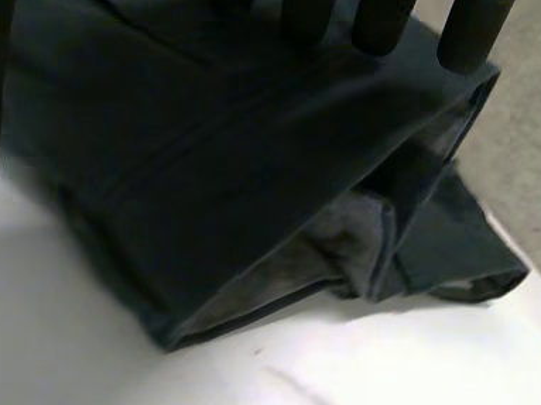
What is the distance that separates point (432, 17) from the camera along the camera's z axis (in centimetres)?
68.5

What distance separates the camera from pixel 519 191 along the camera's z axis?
0.640m

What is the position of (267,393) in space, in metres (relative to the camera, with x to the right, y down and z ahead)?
(-0.001, 0.078, 0.231)

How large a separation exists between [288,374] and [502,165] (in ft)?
1.617

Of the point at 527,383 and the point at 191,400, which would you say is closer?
the point at 191,400

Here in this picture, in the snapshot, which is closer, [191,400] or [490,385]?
[191,400]

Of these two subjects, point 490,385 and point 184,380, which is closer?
point 184,380

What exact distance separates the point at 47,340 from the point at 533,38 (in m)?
0.618

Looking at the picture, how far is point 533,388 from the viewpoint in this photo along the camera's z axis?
37.4 cm

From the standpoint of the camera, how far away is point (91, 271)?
0.210m

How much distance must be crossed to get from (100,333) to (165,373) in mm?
28

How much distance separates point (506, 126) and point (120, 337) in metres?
0.563

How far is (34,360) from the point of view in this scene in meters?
0.181

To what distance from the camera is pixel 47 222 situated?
209 millimetres

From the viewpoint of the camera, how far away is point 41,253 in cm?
20.2

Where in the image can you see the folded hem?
(239, 165)

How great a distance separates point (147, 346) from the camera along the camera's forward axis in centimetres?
20.9

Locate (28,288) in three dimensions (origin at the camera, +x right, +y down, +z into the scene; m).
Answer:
(-0.085, 0.030, 0.192)
